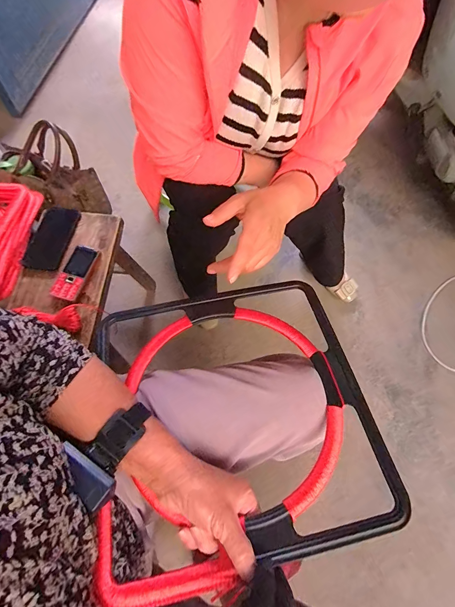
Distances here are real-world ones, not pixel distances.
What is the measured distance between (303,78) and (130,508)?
61.3 cm

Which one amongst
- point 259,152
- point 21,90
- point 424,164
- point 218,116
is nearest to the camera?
point 218,116

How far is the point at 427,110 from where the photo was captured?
1080mm

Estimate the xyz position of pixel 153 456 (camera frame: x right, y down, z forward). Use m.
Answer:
(-0.074, 0.155, 0.317)

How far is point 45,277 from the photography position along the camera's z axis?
2.150 feet

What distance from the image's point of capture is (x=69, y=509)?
26.1cm

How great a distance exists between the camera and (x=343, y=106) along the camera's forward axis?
469mm

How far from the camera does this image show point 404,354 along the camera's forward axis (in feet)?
3.060

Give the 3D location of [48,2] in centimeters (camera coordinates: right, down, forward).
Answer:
(-78.5, -131.7, 136.3)

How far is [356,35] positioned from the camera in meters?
0.403

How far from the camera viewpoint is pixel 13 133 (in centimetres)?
134.3

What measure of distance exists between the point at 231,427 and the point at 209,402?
39 millimetres

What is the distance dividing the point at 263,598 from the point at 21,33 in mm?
1857

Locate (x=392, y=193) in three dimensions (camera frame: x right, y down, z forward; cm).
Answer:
(64.4, -42.8, 120.8)

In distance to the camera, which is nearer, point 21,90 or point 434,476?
point 434,476

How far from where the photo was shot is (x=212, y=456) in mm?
374

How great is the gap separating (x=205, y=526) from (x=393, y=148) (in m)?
1.463

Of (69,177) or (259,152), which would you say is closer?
(259,152)

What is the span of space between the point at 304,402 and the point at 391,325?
72.2 cm

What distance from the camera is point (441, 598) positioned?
67.6 cm

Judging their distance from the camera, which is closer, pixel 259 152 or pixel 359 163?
pixel 259 152

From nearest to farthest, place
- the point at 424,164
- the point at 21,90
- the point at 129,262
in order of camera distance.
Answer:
the point at 129,262 → the point at 424,164 → the point at 21,90

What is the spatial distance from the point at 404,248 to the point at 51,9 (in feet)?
5.964
